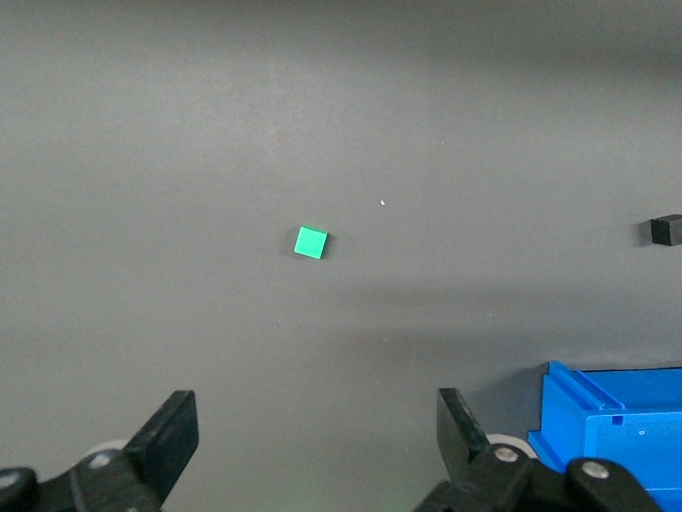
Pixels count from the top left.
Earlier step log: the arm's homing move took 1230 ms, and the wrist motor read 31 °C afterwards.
Question: Along the viewing direction, how far away is the green cube @ (x=312, y=244) in m?
Answer: 0.574 meters

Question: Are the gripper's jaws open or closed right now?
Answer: The gripper is open, with a wide gap between its two black fingers.

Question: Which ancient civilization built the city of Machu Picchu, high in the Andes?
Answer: Machu Picchu was built by the Inca in the 15th century.

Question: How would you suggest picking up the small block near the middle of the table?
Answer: Line the fingers up with two opposite sides and squeeze gently so it doesn't slip or twist.

Question: At what distance from the camera does pixel (x=66, y=245) appear in m?
Answer: 0.591 meters

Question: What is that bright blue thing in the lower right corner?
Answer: A blue plastic bin

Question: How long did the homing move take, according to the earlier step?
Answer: The homing move took 1230 ms.

Question: Depth estimate for pixel (x=318, y=421), please. I need it in m.
Answer: 0.635 meters

